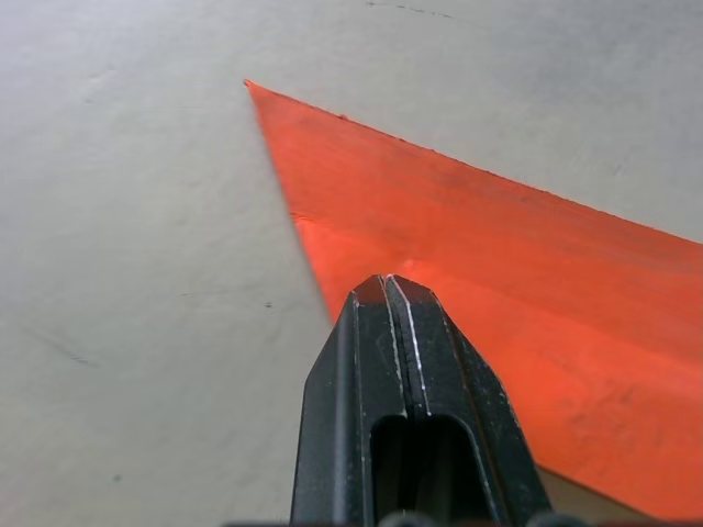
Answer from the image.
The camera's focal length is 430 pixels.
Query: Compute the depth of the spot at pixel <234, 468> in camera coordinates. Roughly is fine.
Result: Around 9 cm
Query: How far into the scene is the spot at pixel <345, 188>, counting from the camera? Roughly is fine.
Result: Around 12 cm
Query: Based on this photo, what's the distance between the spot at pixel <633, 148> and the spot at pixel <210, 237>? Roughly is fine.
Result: Around 13 cm
